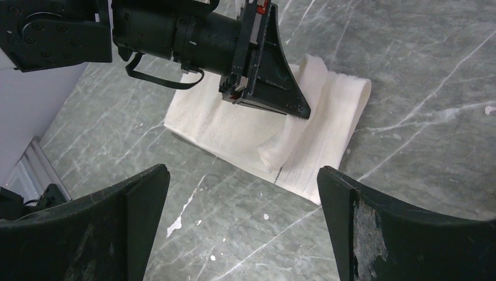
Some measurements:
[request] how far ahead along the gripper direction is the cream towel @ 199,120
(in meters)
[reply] Approximately 0.199m
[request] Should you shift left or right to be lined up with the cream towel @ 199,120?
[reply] Left
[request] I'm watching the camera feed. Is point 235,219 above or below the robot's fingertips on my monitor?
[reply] Below
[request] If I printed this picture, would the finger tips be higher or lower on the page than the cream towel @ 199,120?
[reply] Lower
